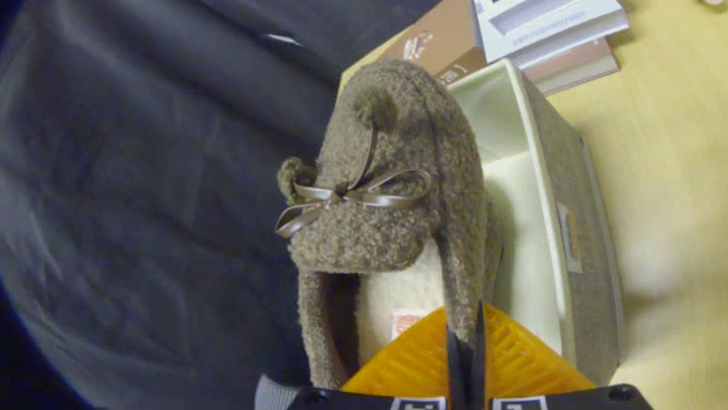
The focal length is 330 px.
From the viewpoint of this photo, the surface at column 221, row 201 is 78.7 cm away.
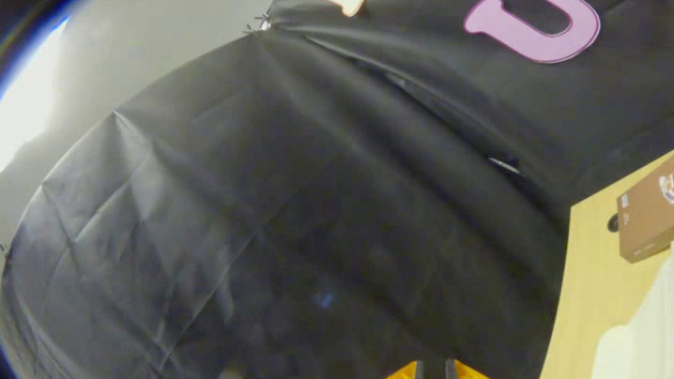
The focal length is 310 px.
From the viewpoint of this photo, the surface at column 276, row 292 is 56.7 cm away.
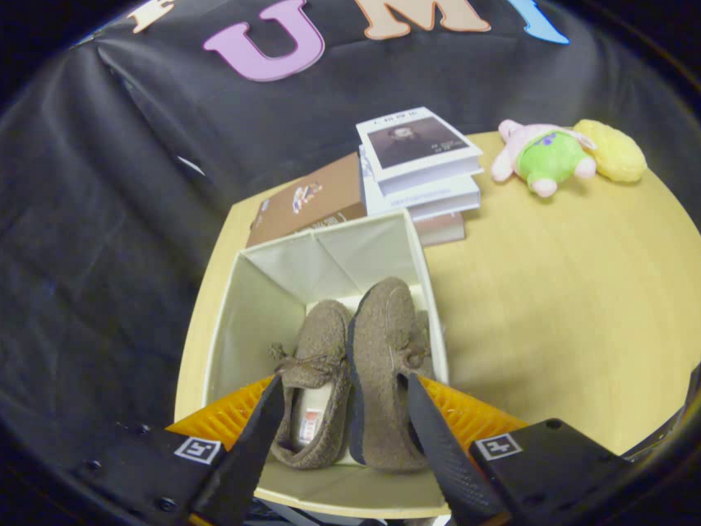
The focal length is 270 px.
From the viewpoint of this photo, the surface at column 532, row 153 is 34.3 cm away.
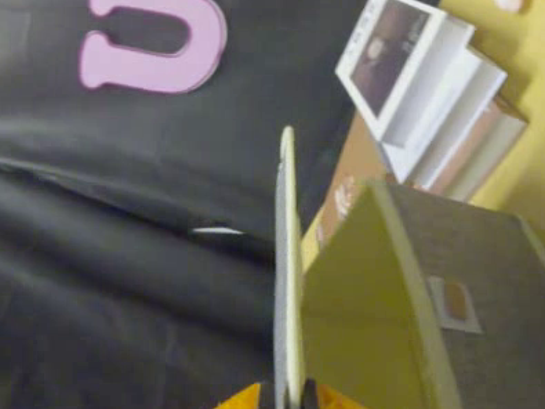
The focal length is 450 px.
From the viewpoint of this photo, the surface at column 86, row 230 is 104.5 cm away.
